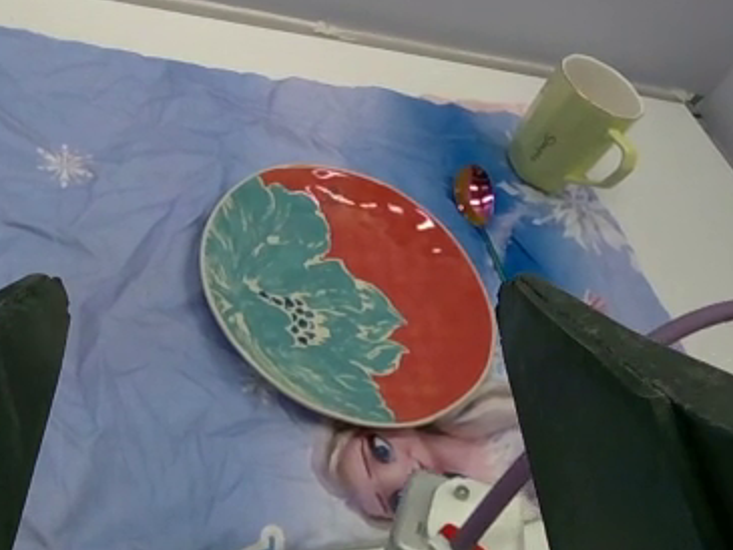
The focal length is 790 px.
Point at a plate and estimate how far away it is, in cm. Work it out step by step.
Pixel: (344, 294)
Opposite edges: (236, 184), (457, 404)
Apparent size = √((457 − 236)² + (404 − 184)²) = 312 px
Actual size ≈ 21.2 cm
Distance from the camera = focal length × actual size ÷ apparent size = 790 × 21.2 ÷ 312 = 53.7 cm
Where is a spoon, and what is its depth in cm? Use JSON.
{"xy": [474, 193], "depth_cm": 66.6}
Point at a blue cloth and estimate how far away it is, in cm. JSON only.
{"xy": [175, 466], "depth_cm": 42.3}
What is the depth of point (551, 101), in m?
0.684
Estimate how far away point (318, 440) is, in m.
0.461
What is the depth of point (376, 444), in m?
0.472
